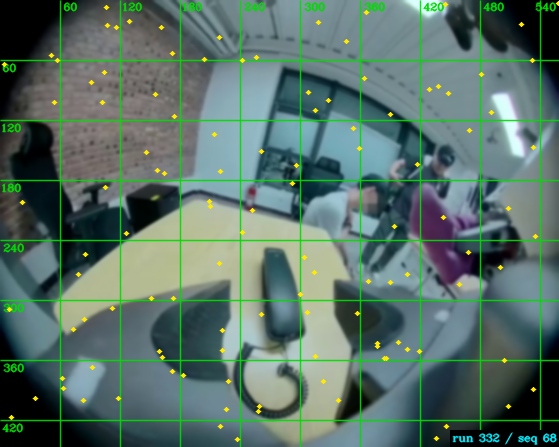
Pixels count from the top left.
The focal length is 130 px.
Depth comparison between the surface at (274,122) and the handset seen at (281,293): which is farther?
surface at (274,122)
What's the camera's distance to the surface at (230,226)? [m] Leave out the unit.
0.43
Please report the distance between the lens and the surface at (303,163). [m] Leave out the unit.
2.30
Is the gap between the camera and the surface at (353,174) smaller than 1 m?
no
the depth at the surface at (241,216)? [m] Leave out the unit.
0.51
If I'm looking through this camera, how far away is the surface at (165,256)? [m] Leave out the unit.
0.24
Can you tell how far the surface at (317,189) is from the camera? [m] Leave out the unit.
1.92
